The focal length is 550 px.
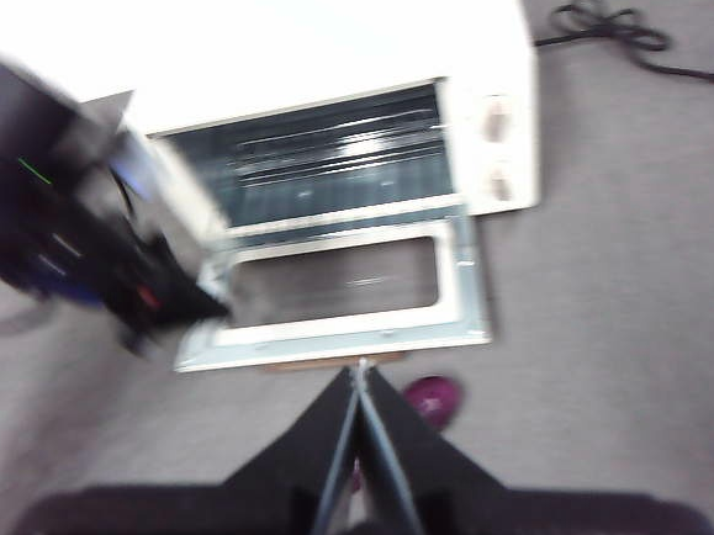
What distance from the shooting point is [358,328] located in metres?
0.532

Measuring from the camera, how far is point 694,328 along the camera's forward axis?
47.4cm

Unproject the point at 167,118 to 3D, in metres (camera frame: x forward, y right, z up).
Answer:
(0.487, -0.165, 0.129)

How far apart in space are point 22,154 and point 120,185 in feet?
0.263

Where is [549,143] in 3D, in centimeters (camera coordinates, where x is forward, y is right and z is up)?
(64.0, 22.1, 14.3)

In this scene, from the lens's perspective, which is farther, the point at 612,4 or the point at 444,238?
the point at 612,4

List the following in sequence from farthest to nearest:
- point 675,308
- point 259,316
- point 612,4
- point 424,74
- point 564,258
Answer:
point 612,4 > point 259,316 > point 564,258 > point 675,308 > point 424,74

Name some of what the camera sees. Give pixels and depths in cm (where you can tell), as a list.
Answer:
- black cable [614,32]
- oven [501,125]: 47.0 cm

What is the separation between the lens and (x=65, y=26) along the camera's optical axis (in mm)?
837

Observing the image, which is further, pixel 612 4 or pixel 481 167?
pixel 612 4

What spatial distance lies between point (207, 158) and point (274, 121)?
8.7 centimetres

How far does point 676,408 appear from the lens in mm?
440

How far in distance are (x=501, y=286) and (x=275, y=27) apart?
331 millimetres

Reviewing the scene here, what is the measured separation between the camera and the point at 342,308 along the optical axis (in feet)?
1.893

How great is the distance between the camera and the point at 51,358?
0.626 metres

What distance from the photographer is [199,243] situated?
0.675 m

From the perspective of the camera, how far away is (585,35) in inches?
28.36

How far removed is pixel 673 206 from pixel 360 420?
54.6 cm
